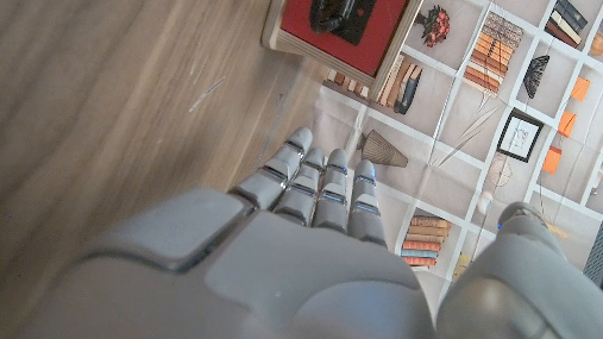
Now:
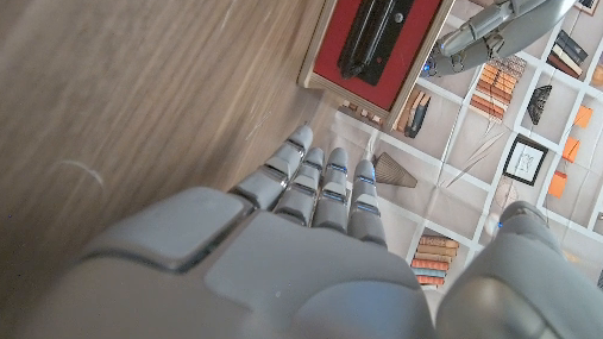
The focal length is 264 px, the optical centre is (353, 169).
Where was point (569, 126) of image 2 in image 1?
[565, 99]
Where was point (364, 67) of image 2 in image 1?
[342, 20]
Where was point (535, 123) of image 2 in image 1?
[531, 96]
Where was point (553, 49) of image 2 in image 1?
[552, 16]
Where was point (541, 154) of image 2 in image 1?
[537, 129]
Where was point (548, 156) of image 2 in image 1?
[544, 131]
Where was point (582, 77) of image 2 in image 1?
[580, 47]
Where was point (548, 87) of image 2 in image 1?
[546, 57]
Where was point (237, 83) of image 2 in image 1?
[153, 26]
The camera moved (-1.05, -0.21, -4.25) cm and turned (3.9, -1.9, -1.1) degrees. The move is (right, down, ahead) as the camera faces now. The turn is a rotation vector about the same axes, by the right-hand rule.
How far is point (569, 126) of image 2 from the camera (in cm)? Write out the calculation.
Match in image 1: (565, 99)
Lens distortion: small
Without the rotation = (565, 99) rotated by (-3.9, 1.9, 1.1) degrees = (578, 120)
Disparity in x = 578 − 569 = 9 px, too small to triangulate
Depth ≈ 75.4 cm
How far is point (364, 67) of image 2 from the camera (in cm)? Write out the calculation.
Match in image 1: (342, 20)
Lens distortion: small, but non-square pixels can throw off triangulation
Depth ≈ 25.6 cm
